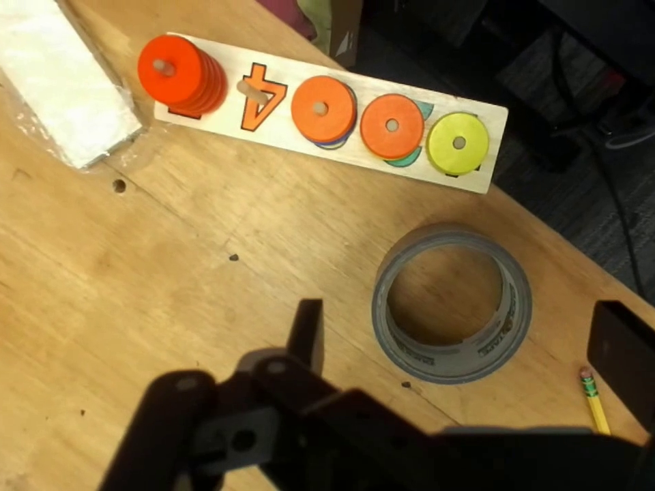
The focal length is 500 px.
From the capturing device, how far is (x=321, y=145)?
0.31m

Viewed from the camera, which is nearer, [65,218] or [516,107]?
[65,218]

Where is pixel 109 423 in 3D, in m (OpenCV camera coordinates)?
(-0.158, 0.130, 0.377)

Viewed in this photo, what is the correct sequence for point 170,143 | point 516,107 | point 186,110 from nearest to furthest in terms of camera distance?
point 186,110, point 170,143, point 516,107

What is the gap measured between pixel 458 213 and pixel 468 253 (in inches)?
1.07

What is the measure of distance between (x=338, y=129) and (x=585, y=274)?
0.606 feet

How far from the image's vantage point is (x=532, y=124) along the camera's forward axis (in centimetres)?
108.6

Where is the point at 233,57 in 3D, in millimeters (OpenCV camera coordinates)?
(-57, -115, 312)

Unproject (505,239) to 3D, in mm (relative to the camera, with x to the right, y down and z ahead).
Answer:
(116, -4, 319)

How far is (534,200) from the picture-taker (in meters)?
1.16

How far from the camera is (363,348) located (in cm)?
34.3

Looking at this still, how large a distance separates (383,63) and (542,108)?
38.0 cm

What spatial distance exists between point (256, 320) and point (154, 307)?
0.236 ft

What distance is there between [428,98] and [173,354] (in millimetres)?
245

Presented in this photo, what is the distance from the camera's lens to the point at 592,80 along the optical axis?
1.09 meters

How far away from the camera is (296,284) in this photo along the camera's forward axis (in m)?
0.34

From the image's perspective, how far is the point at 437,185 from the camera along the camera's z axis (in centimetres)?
31.9

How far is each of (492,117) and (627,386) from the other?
20.2cm

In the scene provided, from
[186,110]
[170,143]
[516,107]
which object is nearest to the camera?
[186,110]

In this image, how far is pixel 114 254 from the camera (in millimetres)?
356

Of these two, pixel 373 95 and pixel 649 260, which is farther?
pixel 649 260

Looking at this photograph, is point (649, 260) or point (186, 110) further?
point (649, 260)

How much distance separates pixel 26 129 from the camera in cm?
35.0
